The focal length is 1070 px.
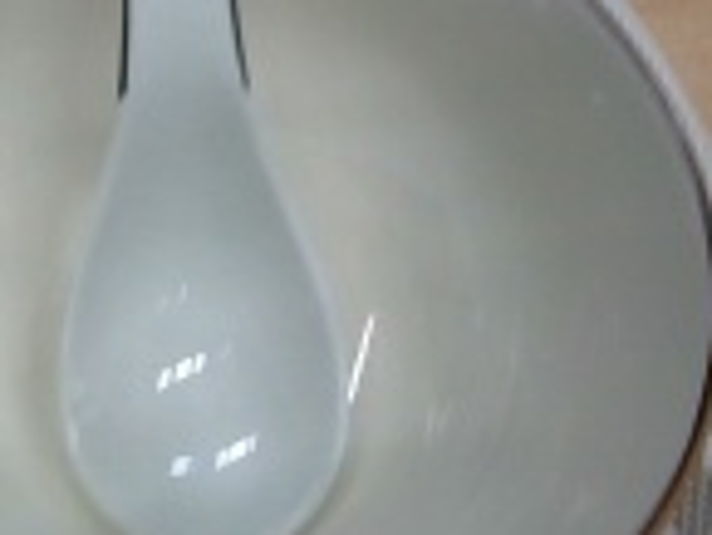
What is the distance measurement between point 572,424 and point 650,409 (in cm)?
1.1

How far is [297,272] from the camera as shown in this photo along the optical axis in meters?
0.16

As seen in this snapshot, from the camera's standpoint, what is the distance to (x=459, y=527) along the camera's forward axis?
0.472ft

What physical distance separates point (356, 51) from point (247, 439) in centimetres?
6.1

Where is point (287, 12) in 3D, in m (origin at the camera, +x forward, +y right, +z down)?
(0.160, -0.011, -0.039)

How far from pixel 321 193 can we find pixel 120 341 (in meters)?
0.04

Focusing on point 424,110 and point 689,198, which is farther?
point 424,110

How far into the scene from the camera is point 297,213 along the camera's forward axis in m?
0.17

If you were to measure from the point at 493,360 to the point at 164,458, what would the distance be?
0.05 m

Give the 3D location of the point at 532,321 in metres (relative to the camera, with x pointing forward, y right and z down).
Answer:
(0.150, 0.022, 0.007)

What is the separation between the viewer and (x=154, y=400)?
0.540 feet

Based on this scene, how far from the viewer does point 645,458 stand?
127mm

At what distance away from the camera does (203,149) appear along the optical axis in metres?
0.16

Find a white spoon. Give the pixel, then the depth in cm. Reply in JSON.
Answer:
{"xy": [198, 346], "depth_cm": 16.4}

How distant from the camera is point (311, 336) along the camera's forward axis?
16.5 centimetres

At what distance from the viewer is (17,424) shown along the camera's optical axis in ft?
0.53

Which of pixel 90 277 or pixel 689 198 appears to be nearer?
pixel 689 198

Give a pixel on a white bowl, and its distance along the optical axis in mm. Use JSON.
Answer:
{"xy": [478, 218], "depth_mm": 159}
